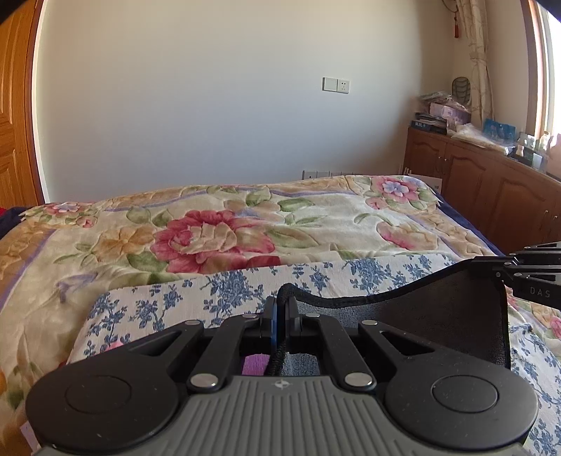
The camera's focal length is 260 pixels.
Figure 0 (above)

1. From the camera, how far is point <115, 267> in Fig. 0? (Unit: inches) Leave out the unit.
16.8
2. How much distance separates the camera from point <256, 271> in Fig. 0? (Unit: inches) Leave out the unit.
16.3
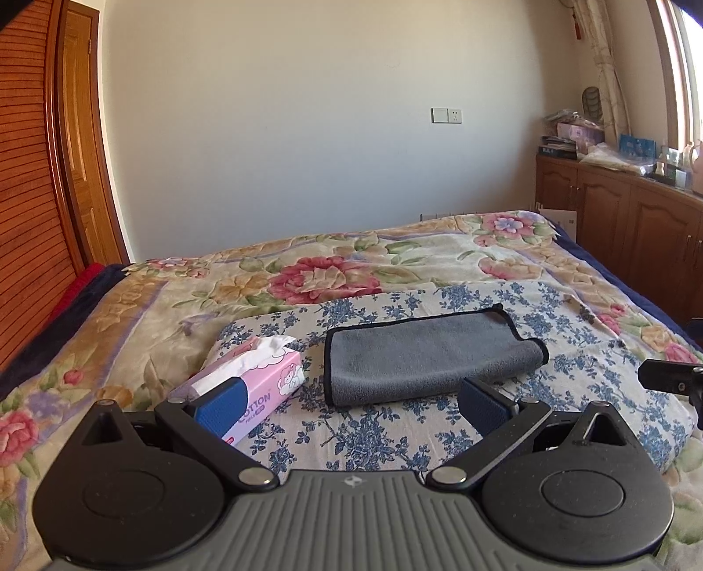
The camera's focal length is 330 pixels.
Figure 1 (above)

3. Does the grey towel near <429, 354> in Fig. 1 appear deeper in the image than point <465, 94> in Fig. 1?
No.
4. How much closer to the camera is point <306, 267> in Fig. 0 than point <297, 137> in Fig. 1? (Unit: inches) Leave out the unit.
42.8
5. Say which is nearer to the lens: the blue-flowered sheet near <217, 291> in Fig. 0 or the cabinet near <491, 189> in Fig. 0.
blue-flowered sheet
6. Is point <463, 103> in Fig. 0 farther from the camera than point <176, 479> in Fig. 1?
Yes.
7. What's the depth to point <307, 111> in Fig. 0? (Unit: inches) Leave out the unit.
55.6
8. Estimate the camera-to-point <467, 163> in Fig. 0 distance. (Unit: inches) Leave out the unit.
44.6
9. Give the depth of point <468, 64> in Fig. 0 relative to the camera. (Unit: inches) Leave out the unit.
44.6
